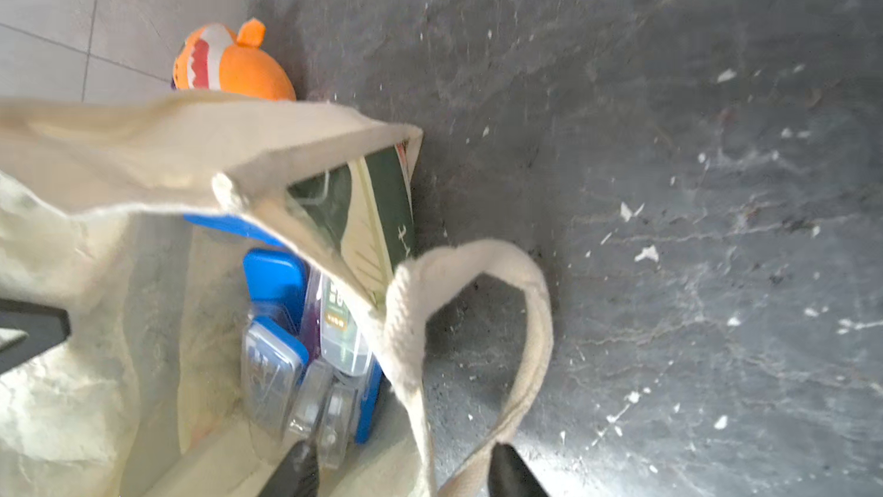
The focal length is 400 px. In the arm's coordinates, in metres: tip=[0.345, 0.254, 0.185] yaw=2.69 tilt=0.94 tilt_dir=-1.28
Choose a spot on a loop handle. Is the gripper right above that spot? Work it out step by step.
Loop handle: pixel (531, 346)
Where the gripper would land: (623, 376)
Error right in the image: about -0.041 m
Error up in the image: about 0.013 m
Image right, in the arm's axes = (cos(yaw), sin(yaw)) = (cos(2.69), sin(2.69)) = (-0.900, 0.436)
Image up, in the arm's axes = (-sin(yaw), cos(yaw)) = (-0.436, -0.900)
Move = error right * image right + error up * image up = -0.041 * (-0.900, 0.436) + 0.013 * (-0.436, -0.900) = (0.031, -0.030) m
Goal = tip + move = (0.345, 0.254) + (0.031, -0.030) = (0.376, 0.224) m
Length of the move = sqrt(0.031^2 + (-0.030)^2) = 0.043 m
Lined up (within 0.02 m)? 0.043 >= 0.02, so no
